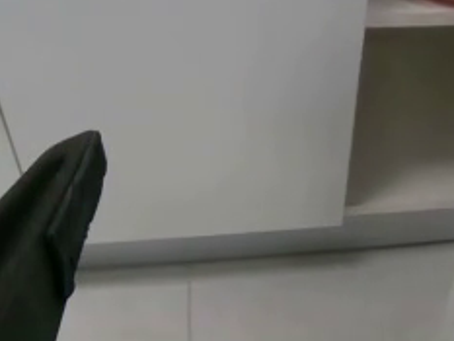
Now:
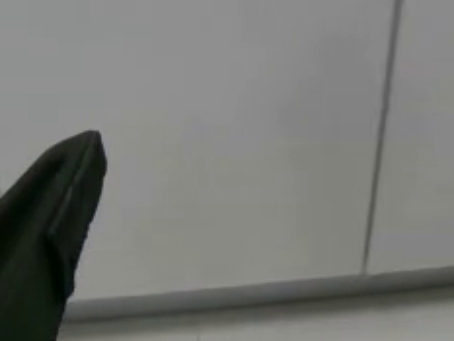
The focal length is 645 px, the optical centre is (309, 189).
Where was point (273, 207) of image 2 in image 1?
[260, 158]
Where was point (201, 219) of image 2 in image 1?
[194, 167]
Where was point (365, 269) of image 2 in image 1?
[345, 223]
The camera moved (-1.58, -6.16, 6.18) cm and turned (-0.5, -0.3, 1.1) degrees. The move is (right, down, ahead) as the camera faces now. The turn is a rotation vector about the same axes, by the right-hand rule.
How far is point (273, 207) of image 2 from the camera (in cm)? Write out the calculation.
Same point in image 1: (260, 158)
Lens distortion: small
With the camera's turn undone = (260, 158) rotated by (0.5, 0.3, -1.1) degrees = (263, 153)
Disparity in y = 153 - 207 = -54 px
Pixels from centre = 153 - 189 = -36 px
Depth = (focal length * move down - pixels from centre * move ahead) / disparity = (645 * (-6.16) - (-36) * 6.18) / (-54) = (-3973.2 - (-222.48)) / (-54) = -3750.72 / (-54) = 69.5 cm
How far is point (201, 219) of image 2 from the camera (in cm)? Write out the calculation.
Same point in image 1: (194, 167)
Lens distortion: small
With the camera's turn undone = (194, 167) rotated by (0.5, 0.3, -1.1) degrees = (197, 164)
Disparity in y = 164 - 219 = -55 px
Pixels from centre = 164 - 189 = -25 px
Depth = (focal length * move down - pixels from centre * move ahead) / disparity = (645 * (-6.16) - (-25) * 6.18) / (-55) = (-3973.2 - (-154.5)) / (-55) = -3818.7 / (-55) = 69.4 cm
